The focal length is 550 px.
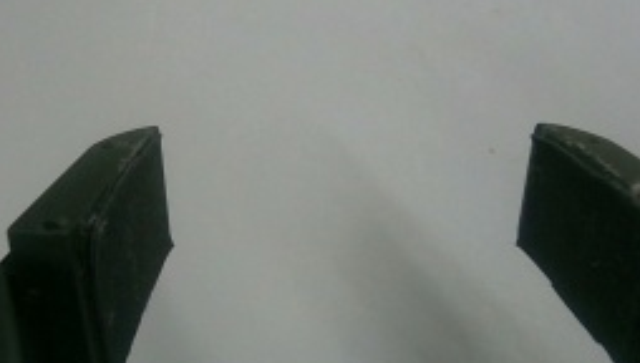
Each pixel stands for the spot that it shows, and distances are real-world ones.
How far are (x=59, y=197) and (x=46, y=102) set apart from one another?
0.160 m

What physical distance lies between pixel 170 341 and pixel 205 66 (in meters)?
0.105

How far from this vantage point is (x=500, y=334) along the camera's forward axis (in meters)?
0.139

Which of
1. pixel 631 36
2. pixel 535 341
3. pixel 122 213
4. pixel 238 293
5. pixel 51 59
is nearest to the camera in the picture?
pixel 122 213

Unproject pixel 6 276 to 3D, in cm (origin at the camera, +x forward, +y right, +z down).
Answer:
(6.9, -4.0, 1.2)

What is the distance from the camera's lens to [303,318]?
5.90 inches

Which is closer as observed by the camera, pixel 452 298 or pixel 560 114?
pixel 452 298

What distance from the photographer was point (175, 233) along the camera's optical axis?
17.2 centimetres

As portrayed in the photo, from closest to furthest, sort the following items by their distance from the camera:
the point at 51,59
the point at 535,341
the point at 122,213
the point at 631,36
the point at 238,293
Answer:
the point at 122,213 → the point at 535,341 → the point at 238,293 → the point at 631,36 → the point at 51,59

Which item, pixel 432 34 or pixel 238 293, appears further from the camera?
pixel 432 34

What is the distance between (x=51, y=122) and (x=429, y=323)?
159 millimetres

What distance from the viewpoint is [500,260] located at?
0.149m

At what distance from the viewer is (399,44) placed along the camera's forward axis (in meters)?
0.198

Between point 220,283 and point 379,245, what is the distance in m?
0.048

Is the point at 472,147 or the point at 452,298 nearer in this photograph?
the point at 452,298

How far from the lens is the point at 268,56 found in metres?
0.206

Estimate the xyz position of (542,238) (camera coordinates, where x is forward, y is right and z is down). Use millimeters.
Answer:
(99, 40, 10)

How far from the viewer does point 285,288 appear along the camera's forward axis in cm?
15.6

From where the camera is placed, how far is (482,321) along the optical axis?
0.464ft

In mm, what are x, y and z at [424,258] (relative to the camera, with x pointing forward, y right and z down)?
(153, 29, 21)

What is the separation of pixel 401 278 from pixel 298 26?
110 millimetres

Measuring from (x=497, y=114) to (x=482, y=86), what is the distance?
0.012 metres

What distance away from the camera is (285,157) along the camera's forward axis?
18.0cm
